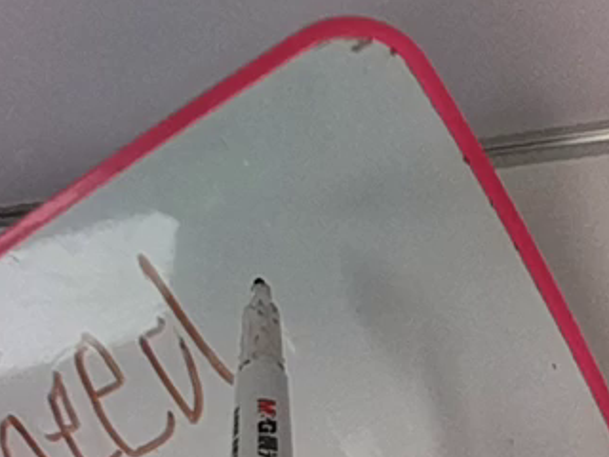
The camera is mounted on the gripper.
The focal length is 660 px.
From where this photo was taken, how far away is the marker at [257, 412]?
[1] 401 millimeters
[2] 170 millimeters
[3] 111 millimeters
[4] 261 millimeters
[3]
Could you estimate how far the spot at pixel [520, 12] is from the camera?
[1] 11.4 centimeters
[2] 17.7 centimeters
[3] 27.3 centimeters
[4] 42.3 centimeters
[4]
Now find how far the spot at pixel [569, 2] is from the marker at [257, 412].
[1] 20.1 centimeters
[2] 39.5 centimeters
[2]
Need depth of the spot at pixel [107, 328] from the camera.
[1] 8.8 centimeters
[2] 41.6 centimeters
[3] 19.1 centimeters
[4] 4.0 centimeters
[3]
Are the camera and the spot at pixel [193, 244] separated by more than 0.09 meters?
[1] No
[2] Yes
[2]
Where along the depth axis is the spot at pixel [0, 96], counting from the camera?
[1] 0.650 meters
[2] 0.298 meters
[1]
